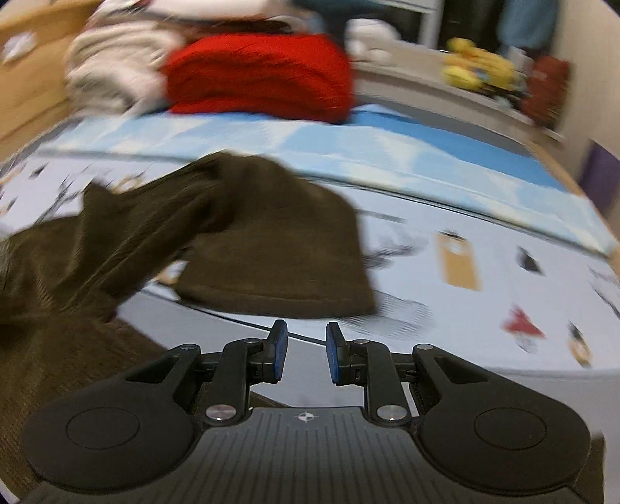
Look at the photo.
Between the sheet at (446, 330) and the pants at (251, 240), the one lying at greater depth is the pants.
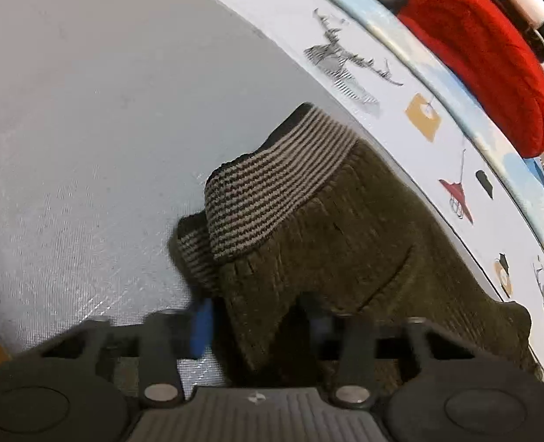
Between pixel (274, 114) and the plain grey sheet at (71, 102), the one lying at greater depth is pixel (274, 114).
